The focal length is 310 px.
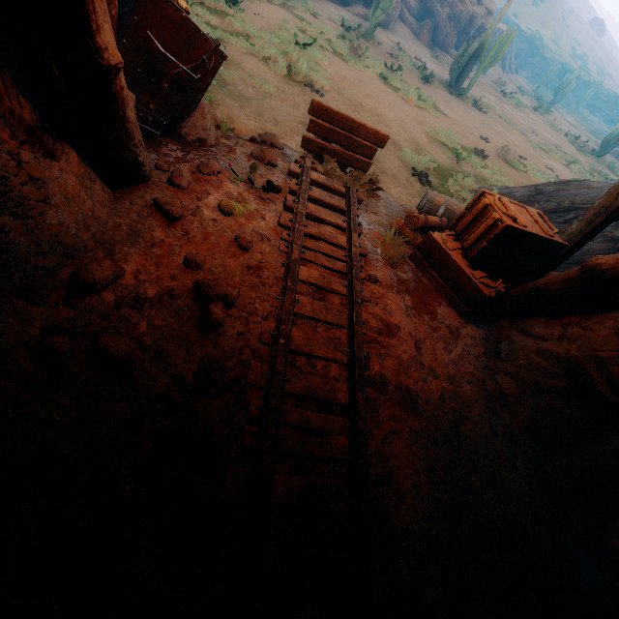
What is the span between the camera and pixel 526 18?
56344 millimetres

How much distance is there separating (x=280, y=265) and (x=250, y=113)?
4415 mm

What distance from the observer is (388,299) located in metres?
3.61

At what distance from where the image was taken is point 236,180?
3838 millimetres

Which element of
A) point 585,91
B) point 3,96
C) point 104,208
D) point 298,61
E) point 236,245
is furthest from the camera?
point 585,91

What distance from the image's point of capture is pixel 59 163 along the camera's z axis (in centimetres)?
208

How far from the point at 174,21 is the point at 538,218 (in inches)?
178

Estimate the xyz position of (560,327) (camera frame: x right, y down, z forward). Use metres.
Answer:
(2.77, 0.20, 3.42)

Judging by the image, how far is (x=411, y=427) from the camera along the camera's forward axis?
9.02 feet

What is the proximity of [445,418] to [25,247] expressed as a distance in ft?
11.7

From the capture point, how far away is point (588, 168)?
17922 millimetres

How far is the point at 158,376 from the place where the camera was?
221 centimetres

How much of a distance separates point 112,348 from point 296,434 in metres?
1.40

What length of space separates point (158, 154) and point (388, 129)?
23.9 feet

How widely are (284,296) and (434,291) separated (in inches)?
83.8

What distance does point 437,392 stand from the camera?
3.09 metres

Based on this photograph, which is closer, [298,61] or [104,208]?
[104,208]

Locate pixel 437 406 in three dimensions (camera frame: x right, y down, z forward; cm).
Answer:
(124, 94, 299)

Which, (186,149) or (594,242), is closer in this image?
(186,149)

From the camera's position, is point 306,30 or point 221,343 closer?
point 221,343

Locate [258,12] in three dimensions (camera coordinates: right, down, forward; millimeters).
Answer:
(-1747, -10232, 10648)

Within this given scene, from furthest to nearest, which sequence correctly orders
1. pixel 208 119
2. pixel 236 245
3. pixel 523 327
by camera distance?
pixel 208 119 → pixel 523 327 → pixel 236 245

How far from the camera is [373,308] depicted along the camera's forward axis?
11.2 ft
